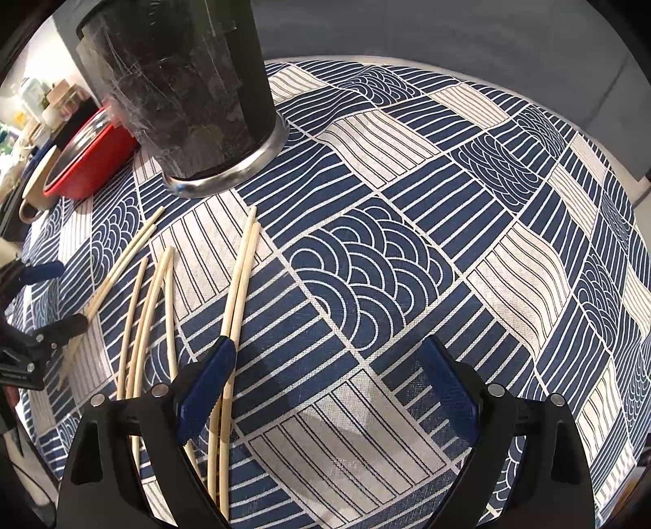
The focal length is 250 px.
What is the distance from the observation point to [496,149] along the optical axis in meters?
0.166

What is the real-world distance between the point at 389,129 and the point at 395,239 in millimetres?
105

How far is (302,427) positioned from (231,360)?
47 millimetres

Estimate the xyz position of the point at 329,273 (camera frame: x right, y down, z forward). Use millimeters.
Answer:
(3, 1, 134)

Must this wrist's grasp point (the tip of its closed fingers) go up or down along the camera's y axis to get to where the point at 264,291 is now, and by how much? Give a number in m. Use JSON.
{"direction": "up", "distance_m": 0.025}

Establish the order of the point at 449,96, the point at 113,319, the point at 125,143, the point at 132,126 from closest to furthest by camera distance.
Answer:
the point at 132,126 → the point at 113,319 → the point at 125,143 → the point at 449,96

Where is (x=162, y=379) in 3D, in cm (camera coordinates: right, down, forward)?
(-9.7, 6.5, 11.7)

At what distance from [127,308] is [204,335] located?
73 millimetres

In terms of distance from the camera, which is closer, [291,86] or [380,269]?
[380,269]

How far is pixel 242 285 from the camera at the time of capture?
134 mm

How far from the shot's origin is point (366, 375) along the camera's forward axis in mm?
113

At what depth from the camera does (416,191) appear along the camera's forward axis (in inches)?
5.95

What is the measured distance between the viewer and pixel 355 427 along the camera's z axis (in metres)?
0.104

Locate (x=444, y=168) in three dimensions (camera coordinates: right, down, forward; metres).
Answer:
(0.088, -0.075, 0.158)

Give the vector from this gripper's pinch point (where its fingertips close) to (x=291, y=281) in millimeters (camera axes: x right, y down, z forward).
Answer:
(-19, -31, 5)

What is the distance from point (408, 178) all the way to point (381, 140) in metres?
0.042

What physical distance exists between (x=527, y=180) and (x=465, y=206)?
87 millimetres

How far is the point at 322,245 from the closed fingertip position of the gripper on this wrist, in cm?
5.2

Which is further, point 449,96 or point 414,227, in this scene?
point 449,96

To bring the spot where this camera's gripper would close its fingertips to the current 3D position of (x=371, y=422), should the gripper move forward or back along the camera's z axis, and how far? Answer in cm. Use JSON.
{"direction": "back", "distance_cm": 2.5}

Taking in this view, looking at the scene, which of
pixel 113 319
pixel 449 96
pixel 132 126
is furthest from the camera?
pixel 449 96

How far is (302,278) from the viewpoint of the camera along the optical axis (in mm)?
134

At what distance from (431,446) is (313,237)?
132 millimetres

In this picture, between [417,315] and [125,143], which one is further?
[125,143]

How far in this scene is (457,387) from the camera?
73 millimetres

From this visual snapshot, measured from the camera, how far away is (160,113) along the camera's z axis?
0.318 feet

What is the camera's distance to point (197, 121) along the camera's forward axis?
113 millimetres
